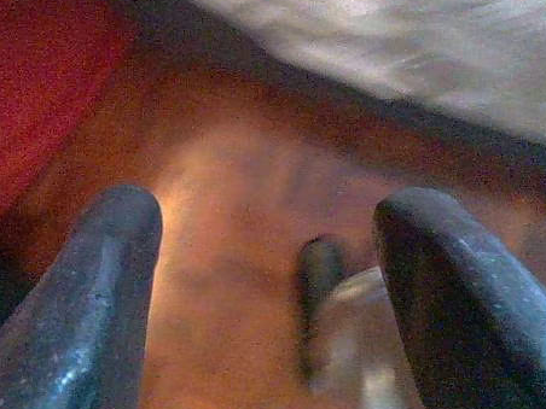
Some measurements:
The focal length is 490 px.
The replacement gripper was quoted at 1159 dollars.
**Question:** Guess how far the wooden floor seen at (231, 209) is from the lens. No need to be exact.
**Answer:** Around 27 inches

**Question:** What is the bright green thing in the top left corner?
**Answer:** The thing in the top left corner is red, not green.

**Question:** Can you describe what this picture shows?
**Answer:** Two dark gripper fingers point over a blurry reddish-brown surface that looks like a wooden floor, with a clear or shiny object with a dark part between them, something red at the top left and something whitish at the top right.

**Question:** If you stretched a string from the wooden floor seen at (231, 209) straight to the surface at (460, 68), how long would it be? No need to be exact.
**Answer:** Around 15 inches

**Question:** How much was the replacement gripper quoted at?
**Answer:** 1159 dollars

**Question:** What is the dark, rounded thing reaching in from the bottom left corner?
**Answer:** It looks like one of the gripper's own fingers.

